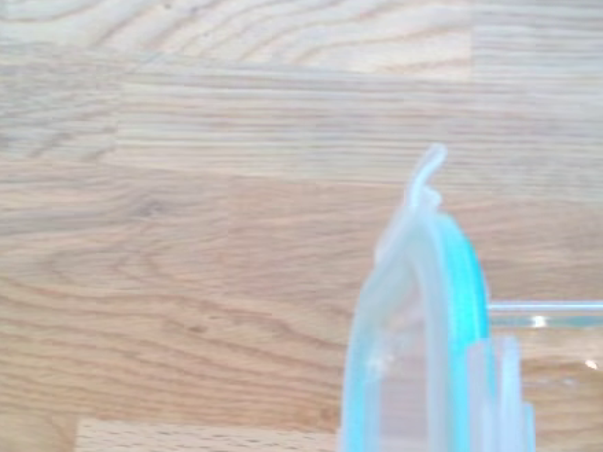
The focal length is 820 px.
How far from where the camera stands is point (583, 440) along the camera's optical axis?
0.341 metres

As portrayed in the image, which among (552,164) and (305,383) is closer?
(305,383)

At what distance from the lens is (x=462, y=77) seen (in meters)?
0.362

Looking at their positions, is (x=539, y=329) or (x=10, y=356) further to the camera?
(x=539, y=329)

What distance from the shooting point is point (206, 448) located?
325 millimetres

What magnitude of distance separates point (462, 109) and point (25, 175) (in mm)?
187

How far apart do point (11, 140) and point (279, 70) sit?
0.379ft

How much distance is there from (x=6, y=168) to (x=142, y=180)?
0.180 feet

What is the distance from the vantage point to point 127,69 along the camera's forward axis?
0.346 meters

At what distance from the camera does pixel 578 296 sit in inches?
13.83

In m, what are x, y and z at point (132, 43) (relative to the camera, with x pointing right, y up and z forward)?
(-0.072, 0.078, 0.348)

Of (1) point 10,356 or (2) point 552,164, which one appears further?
(2) point 552,164

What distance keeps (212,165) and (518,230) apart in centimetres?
13.3

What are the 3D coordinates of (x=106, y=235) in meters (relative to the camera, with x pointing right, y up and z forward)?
(-0.079, -0.004, 0.334)

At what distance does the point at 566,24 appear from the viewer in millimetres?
371

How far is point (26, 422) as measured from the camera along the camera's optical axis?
1.048ft

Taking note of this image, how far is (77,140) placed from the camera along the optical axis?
0.339 metres

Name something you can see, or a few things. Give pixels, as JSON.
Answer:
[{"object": "lid", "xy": [433, 363]}]
